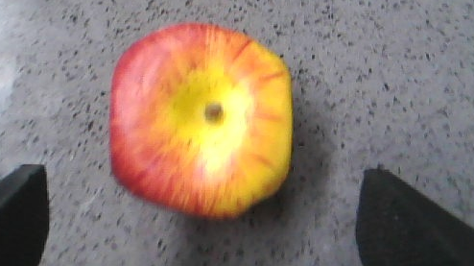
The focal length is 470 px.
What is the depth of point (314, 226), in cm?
21.1
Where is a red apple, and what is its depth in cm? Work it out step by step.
Pixel: (201, 105)
Edge pixels: (197, 214), (205, 24)
Size in pixels = √((205 - 197)² + (214 - 24)²) = 190 px
Actual size ≈ 6.3 cm
Depth = focal length × actual size / size in pixels = 470 × 6.3 / 190 = 15.6 cm
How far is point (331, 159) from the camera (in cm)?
21.9
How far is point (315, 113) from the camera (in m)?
0.223
